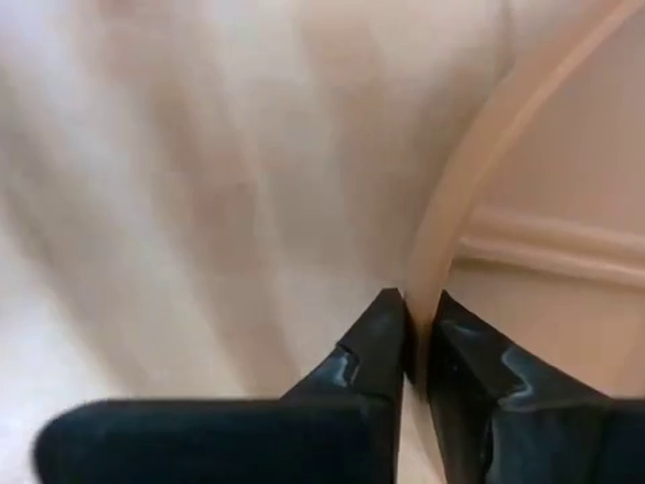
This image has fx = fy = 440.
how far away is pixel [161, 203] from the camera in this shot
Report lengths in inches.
Around 4.4 inches
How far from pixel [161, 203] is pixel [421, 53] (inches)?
Around 2.9 inches
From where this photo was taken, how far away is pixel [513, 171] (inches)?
Around 3.9 inches
